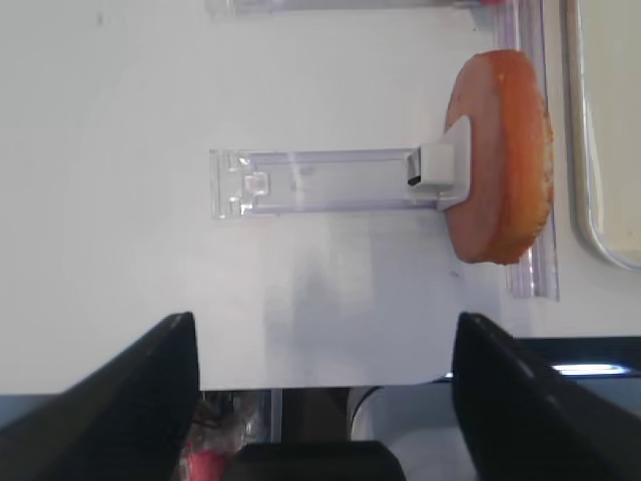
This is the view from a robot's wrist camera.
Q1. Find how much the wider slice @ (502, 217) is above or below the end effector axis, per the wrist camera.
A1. Moving 3 millimetres up aligns it.

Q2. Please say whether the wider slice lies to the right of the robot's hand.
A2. yes

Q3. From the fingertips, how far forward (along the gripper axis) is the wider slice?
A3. I'd say 69 millimetres.

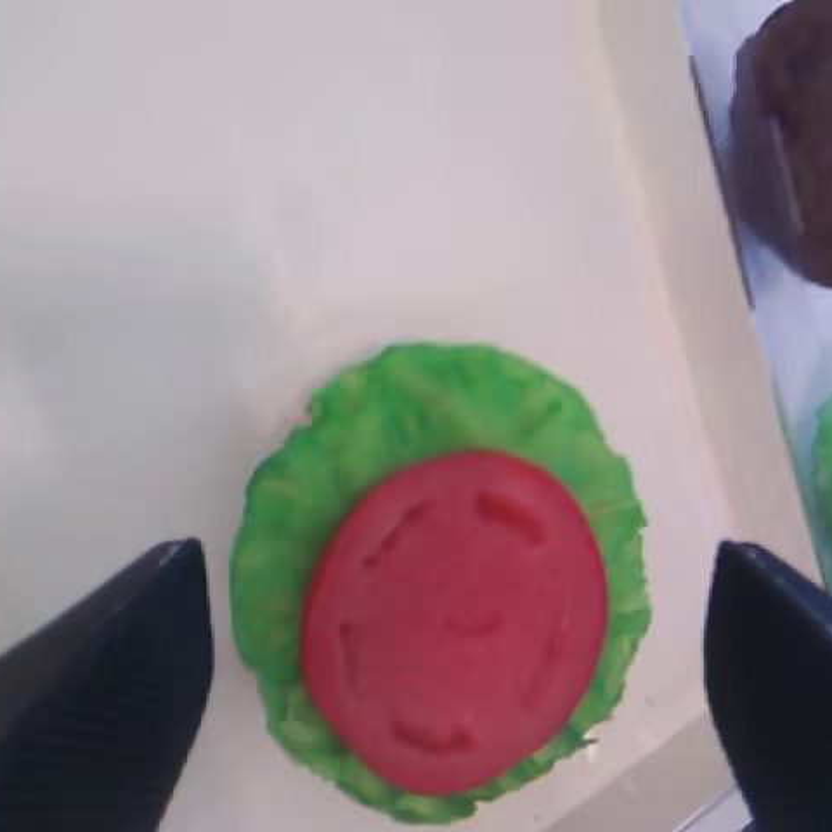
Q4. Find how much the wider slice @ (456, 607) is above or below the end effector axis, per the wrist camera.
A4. Moving 52 millimetres down aligns it.

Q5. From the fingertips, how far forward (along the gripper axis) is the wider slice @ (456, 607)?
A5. I'd say 63 millimetres.

